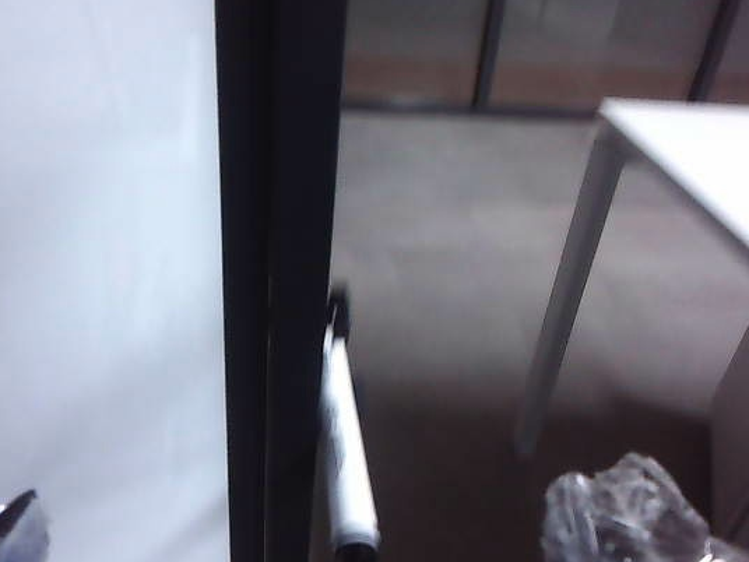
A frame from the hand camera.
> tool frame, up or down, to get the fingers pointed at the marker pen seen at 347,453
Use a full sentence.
For pointing at the marker pen seen at 347,453, the required vertical shift in the gripper's own frame is down.
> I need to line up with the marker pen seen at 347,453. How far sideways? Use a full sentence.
The left/right gap between the gripper fingers and the marker pen seen at 347,453 measures 0.004 m to the right.
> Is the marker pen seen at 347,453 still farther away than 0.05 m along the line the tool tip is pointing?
yes
